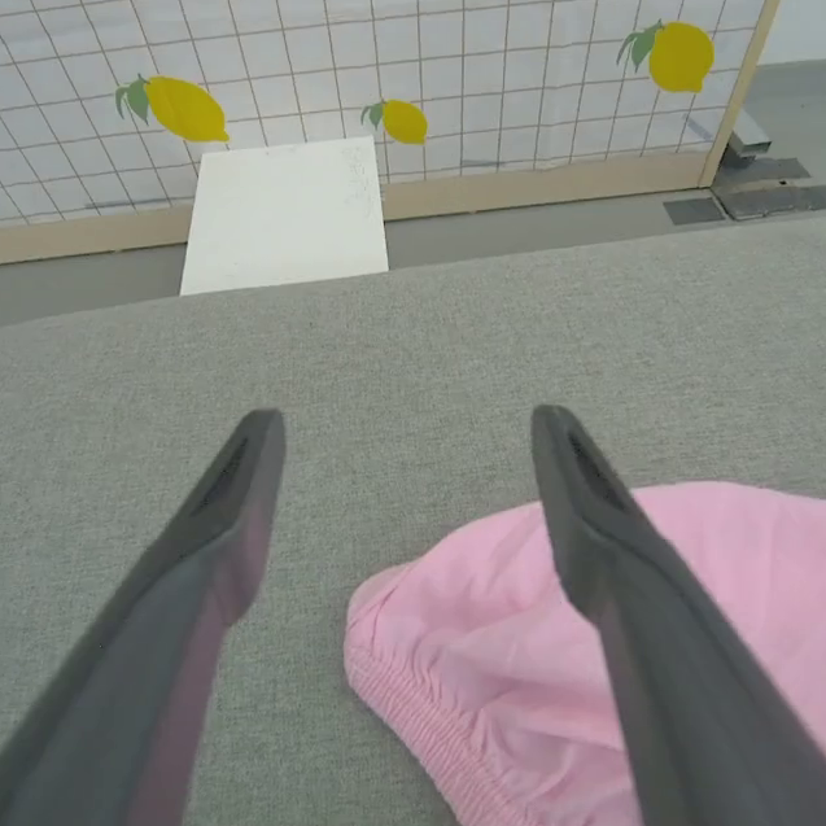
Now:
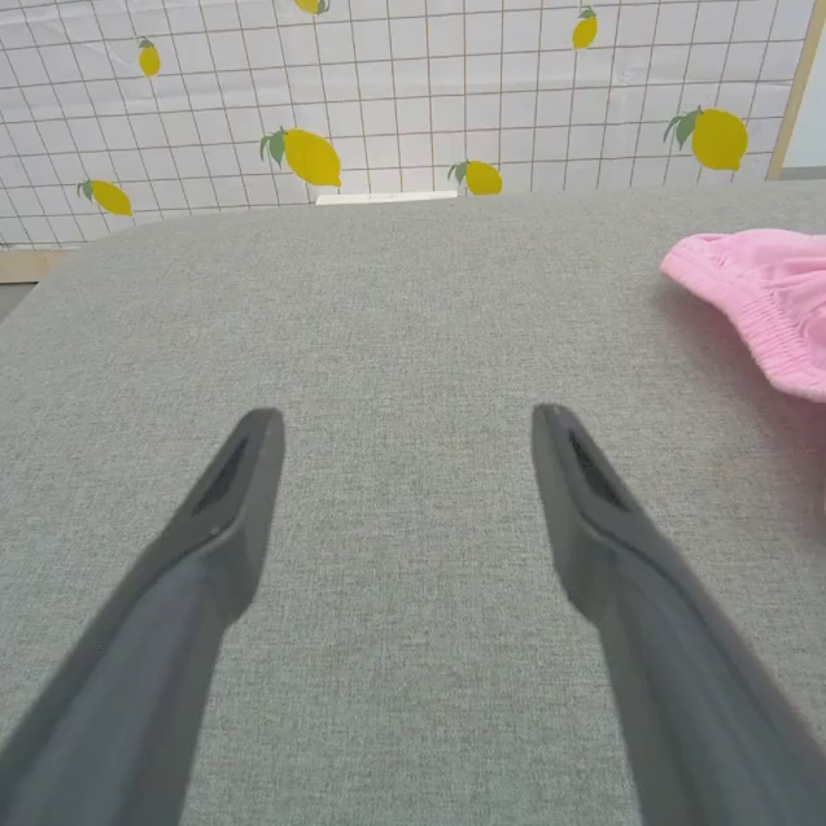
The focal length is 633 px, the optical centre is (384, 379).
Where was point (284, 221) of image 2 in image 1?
[153, 370]
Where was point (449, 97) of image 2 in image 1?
[352, 24]
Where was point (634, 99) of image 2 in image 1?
[582, 14]
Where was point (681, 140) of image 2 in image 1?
[637, 61]
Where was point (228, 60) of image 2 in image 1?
out of view
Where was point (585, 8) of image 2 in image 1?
out of view
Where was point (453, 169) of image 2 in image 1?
[366, 111]
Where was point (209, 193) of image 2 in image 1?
[63, 163]
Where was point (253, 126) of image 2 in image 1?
[102, 76]
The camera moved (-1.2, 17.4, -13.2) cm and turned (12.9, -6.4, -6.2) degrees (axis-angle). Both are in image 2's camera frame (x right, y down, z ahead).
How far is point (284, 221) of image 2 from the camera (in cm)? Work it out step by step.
Match in image 1: (153, 370)
Lens distortion: small
Without the rotation = (153, 370) rotated by (-12.9, 6.4, 6.2) degrees = (222, 491)
Parallax in y = 491 − 221 = 270 px
Pixels from centre = 491 − 379 = 112 px
Depth = (focal length × move down − pixels from centre × move ahead) ÷ parallax = (633 × 17.4 − 112 × (-13.2)) ÷ 270 = (11014.2 − (-1478.4)) ÷ 270 = 12492.6 ÷ 270 = 46.3 cm
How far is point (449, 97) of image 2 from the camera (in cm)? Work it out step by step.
Match in image 1: (352, 24)
Lens distortion: small
Without the rotation = (352, 24) rotated by (-12.9, 6.4, 6.2) degrees = (451, 194)
Parallax in y = 194 − 97 = 97 px
Pixels from centre = 194 − 379 = -185 px
Depth = (focal length × move down − pixels from centre × move ahead) ÷ parallax = (633 × 17.4 − (-185) × (-13.2)) ÷ 97 = (11014.2 − 2442) ÷ 97 = 8572.2 ÷ 97 = 88.4 cm
